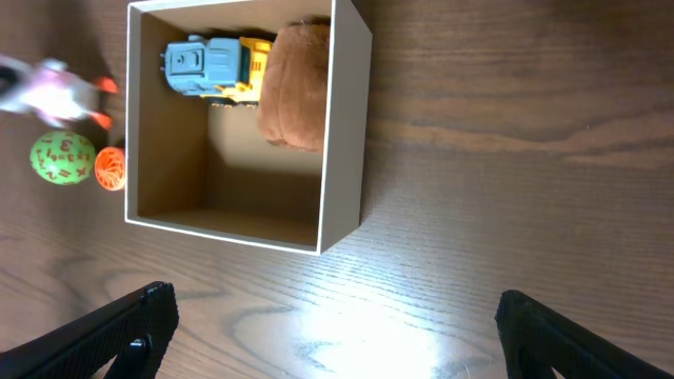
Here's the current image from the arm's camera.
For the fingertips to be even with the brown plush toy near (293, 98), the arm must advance 0.188 meters.
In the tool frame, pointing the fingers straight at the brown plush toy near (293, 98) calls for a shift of 0.032 meters to the left and 0.026 meters up.
